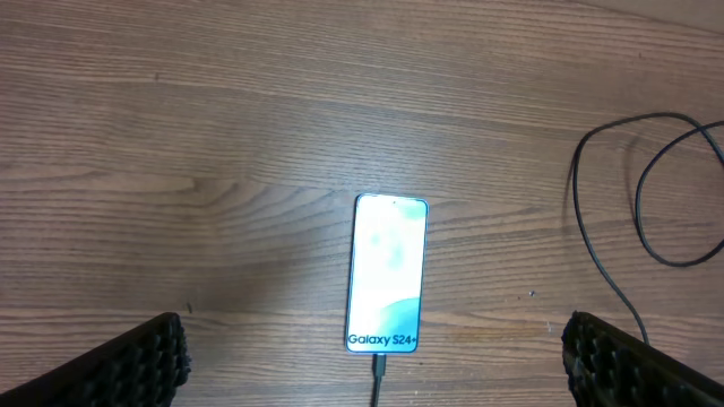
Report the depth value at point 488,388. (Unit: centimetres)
Approximately 40.0 centimetres.
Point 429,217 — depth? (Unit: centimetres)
Approximately 39.3 centimetres.
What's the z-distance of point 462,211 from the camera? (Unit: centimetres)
Approximately 40.2 centimetres.
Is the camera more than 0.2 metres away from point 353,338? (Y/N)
Y.
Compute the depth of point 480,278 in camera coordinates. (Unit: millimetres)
Approximately 403 millimetres.
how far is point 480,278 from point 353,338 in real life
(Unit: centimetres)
Approximately 15.3 centimetres.
